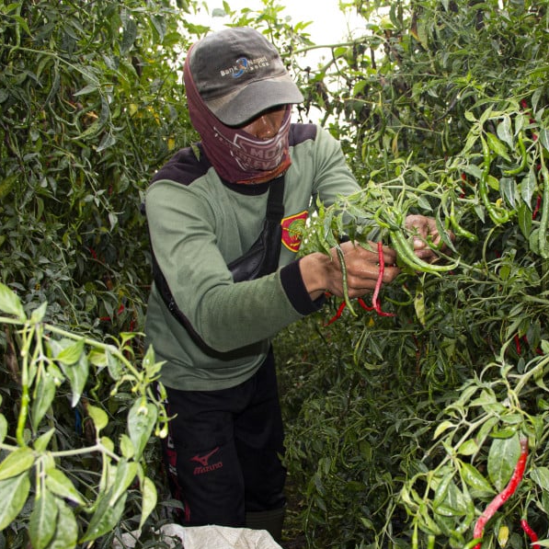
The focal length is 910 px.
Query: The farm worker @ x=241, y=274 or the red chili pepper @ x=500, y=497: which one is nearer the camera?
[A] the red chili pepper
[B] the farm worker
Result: [A] the red chili pepper
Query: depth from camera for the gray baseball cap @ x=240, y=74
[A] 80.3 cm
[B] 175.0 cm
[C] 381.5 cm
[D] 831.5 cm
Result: [B] 175.0 cm
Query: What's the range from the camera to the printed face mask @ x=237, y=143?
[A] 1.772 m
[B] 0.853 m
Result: [A] 1.772 m
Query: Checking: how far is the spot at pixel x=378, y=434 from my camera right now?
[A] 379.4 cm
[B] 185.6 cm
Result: [B] 185.6 cm
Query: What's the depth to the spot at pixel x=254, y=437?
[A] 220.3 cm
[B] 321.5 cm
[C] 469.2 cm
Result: [A] 220.3 cm
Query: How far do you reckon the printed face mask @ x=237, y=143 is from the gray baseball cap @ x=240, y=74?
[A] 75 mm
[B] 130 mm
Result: [B] 130 mm
